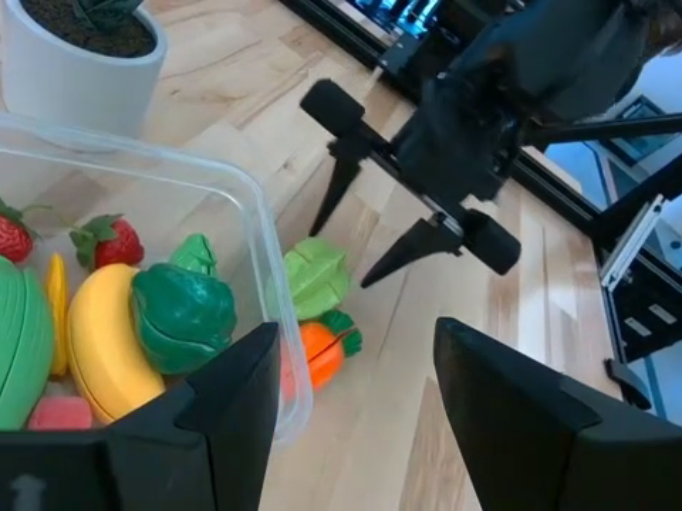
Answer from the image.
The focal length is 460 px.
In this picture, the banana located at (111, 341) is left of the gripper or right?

left

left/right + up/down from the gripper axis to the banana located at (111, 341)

4.1 in to the left and 2.1 in down

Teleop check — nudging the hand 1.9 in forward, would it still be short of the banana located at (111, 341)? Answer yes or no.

yes

